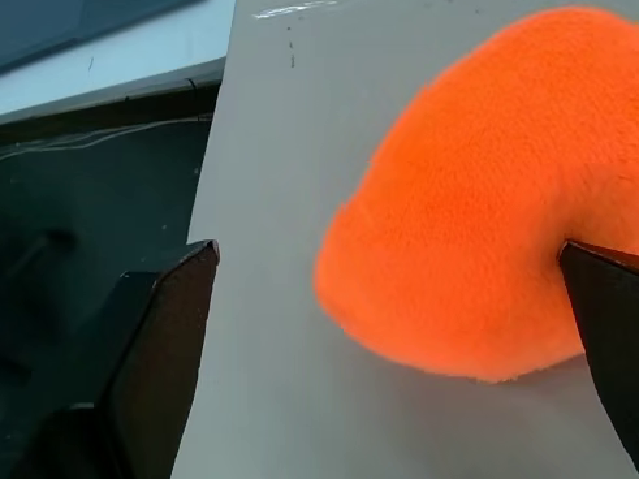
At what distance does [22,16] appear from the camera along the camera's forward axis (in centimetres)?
42.1

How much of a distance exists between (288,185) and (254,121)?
34 millimetres

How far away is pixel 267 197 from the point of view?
0.186m

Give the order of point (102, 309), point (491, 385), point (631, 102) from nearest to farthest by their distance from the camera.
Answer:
point (102, 309), point (631, 102), point (491, 385)

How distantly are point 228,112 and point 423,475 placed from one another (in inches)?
5.86

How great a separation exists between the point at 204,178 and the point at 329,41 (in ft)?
0.237

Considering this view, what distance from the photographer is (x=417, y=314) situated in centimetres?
11.2

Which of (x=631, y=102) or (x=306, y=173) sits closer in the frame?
(x=631, y=102)

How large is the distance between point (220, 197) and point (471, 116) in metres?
0.112

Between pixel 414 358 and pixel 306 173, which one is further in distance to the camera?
pixel 306 173

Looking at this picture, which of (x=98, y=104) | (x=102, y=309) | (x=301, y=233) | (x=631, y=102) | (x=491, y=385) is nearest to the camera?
(x=102, y=309)

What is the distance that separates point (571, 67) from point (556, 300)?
1.89 inches

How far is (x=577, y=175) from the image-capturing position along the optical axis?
9.8 cm

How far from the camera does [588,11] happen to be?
0.105m

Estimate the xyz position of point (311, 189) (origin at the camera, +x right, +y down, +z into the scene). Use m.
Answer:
(-0.003, -0.017, 0.179)

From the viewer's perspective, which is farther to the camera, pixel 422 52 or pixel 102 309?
pixel 422 52

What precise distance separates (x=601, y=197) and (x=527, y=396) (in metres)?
0.054

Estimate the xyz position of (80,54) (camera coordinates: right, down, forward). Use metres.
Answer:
(-0.177, -0.138, 0.382)

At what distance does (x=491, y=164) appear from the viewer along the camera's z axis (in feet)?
0.335

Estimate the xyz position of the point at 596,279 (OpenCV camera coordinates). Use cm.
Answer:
(4.8, 0.7, 8.7)

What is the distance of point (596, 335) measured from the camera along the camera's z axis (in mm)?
88

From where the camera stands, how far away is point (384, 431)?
0.140 m

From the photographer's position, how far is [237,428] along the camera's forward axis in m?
0.161
